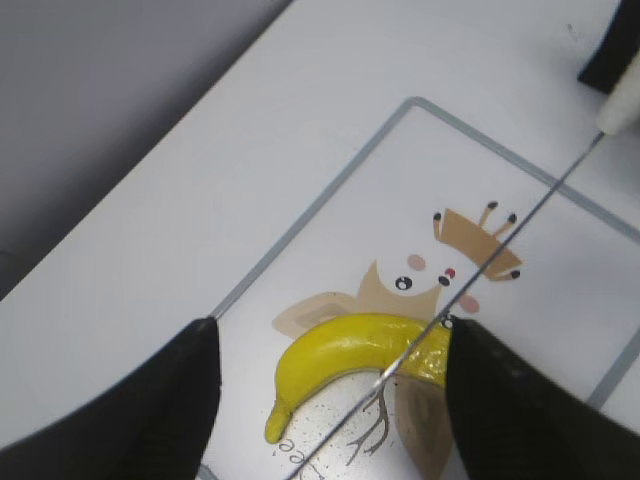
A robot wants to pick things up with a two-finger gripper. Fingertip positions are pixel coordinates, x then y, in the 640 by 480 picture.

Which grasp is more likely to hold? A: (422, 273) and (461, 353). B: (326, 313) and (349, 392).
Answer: B

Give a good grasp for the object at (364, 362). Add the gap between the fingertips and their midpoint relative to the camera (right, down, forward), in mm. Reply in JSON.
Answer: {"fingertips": [[326, 310], [355, 393]], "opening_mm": 57, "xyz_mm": [14, 85, 328]}

